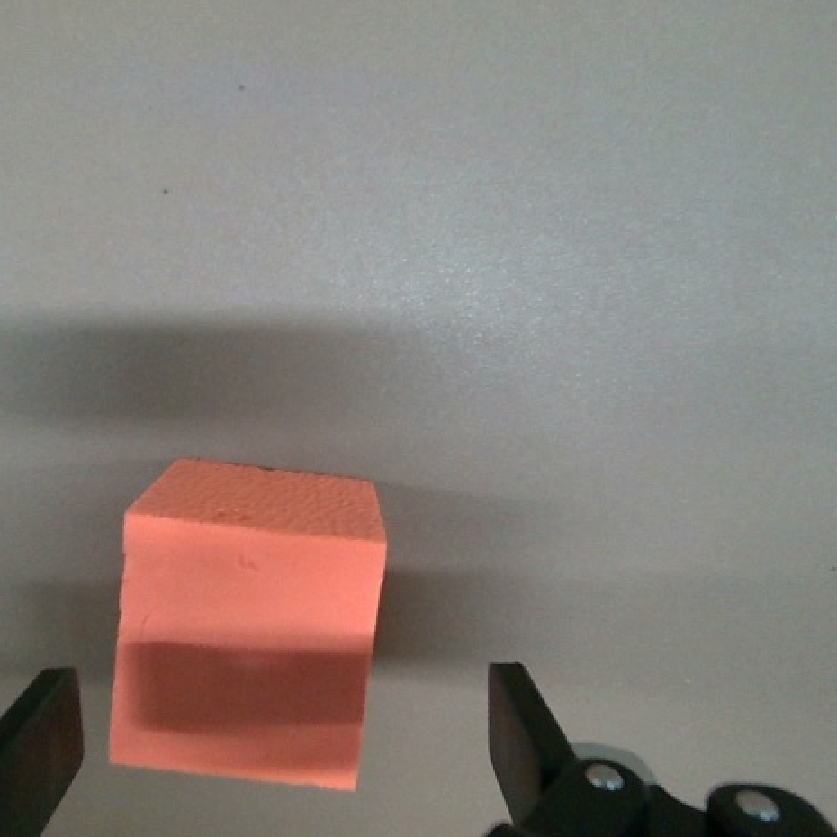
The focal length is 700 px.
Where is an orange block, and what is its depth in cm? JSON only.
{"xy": [252, 571], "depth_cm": 15.6}
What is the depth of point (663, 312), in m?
0.20
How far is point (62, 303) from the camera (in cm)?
20.3
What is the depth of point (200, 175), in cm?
19.9
